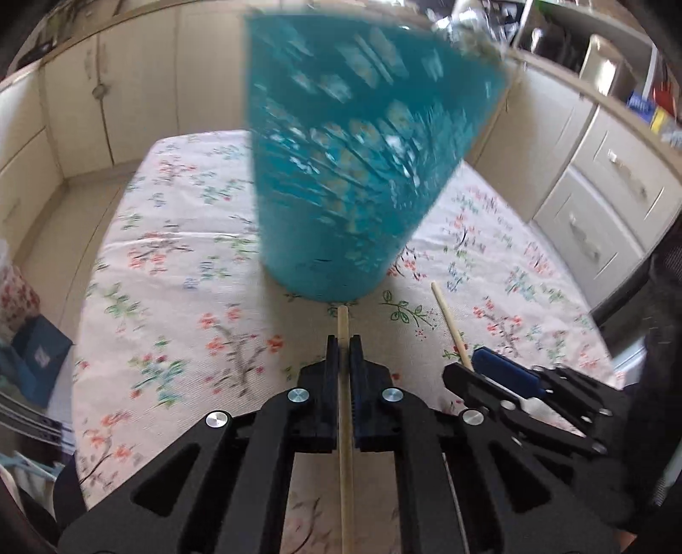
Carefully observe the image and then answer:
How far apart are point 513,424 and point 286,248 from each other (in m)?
0.145

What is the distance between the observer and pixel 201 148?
0.264 m

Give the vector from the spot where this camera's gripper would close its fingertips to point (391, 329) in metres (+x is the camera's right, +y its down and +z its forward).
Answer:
(0.035, 0.000, 0.040)

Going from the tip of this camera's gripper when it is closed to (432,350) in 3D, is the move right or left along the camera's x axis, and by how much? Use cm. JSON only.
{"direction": "right", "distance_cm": 6.3}

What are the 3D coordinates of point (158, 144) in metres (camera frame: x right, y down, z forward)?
(-0.245, -0.179, 0.258)

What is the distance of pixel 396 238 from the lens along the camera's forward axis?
136 mm

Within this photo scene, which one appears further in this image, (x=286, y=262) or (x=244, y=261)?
(x=244, y=261)

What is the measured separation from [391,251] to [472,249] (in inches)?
5.83

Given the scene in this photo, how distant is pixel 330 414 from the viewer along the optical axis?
7.1cm

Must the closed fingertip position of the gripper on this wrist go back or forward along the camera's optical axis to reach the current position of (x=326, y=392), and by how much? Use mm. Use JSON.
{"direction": "back", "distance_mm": 50}

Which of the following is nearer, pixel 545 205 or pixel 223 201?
pixel 223 201

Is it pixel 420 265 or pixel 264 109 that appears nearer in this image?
pixel 264 109

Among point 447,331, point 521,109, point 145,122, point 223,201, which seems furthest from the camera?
point 145,122

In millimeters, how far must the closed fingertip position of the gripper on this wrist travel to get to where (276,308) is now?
54

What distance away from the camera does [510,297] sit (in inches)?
8.41

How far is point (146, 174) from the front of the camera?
0.216m

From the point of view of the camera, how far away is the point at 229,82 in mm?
710

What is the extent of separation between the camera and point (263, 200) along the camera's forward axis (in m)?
0.126

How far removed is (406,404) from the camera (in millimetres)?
71

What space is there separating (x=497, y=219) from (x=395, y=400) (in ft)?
1.042

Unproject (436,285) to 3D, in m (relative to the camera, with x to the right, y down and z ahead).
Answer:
(0.078, 0.007, 0.203)

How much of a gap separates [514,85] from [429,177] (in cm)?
91.5

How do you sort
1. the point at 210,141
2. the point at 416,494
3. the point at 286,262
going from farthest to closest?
1. the point at 210,141
2. the point at 286,262
3. the point at 416,494

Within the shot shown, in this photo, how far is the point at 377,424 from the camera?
0.067m

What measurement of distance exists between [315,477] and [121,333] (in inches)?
5.63

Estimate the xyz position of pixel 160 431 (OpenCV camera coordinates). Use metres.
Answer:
(-0.095, 0.082, 0.096)

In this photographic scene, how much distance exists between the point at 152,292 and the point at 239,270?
0.066m
